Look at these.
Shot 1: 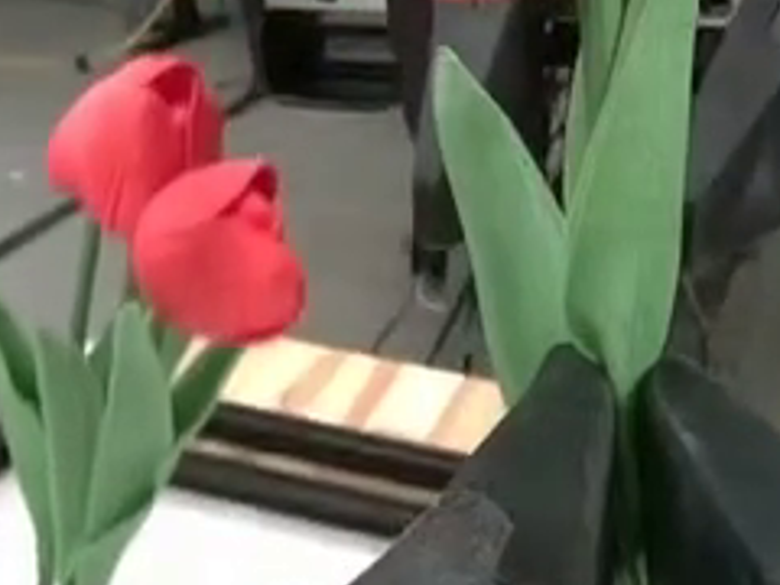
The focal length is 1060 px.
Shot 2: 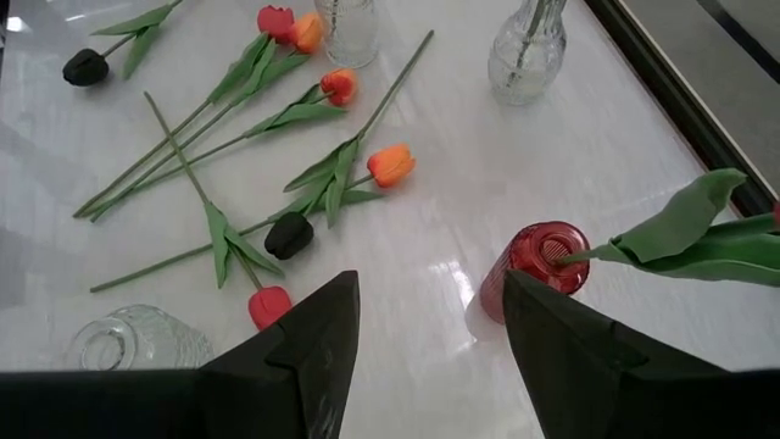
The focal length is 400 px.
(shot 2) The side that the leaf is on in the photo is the left.
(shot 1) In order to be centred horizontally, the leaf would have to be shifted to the left.
